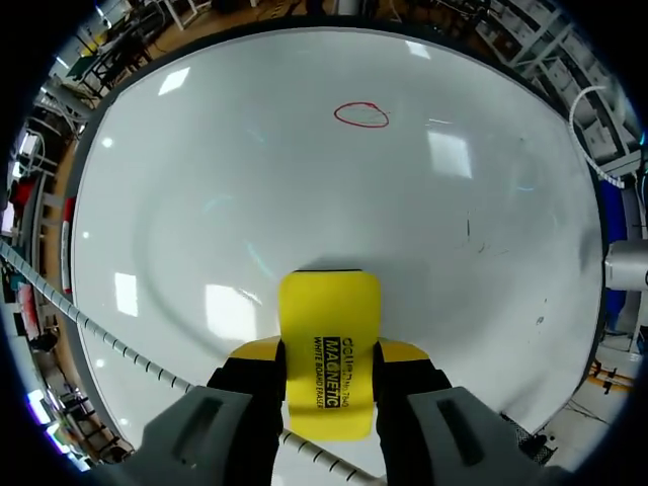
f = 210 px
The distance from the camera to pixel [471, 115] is 5.4 in.
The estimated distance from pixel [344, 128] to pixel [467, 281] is 5.5 in.
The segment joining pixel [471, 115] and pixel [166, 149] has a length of 10.9 in.
